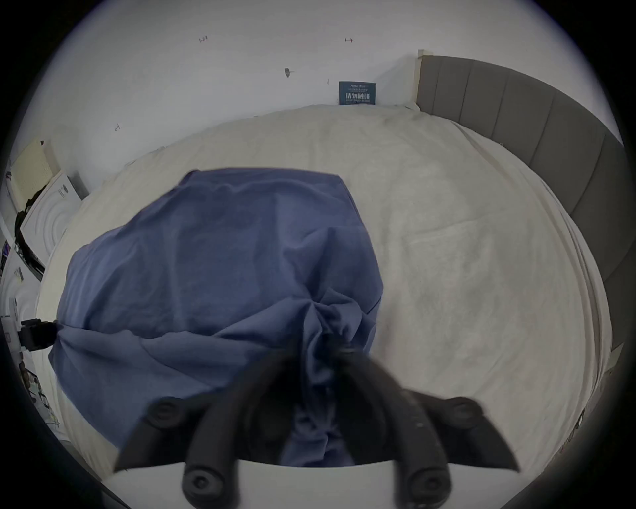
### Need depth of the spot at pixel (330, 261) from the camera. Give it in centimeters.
About 14.5 centimeters from the camera.

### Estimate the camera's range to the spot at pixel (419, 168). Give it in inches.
I'd say 9.2 inches.

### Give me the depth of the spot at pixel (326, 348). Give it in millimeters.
90 millimeters.

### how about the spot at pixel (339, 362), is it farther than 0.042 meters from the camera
Yes

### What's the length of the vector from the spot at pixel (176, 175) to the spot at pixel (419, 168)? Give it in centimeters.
The distance is about 45.9 centimeters.

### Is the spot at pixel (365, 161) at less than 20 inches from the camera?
Yes

